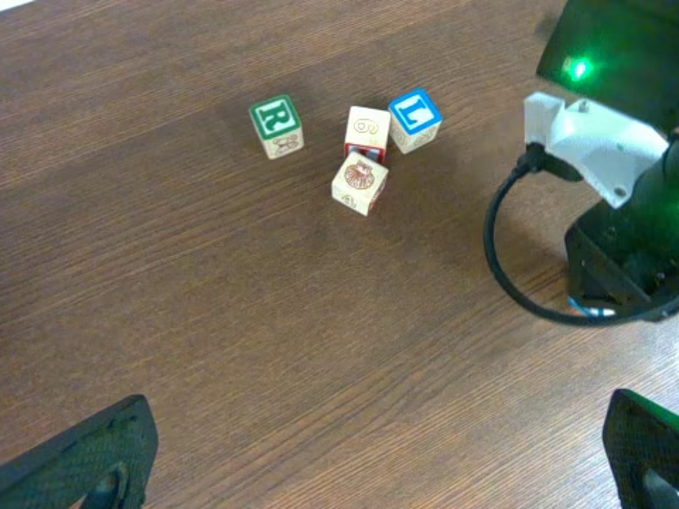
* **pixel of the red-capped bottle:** not in this picture
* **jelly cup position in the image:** not in this picture
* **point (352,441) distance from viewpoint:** 30.9 centimeters
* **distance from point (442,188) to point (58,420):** 31.0 centimeters
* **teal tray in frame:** false
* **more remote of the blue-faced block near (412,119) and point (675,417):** the blue-faced block near (412,119)
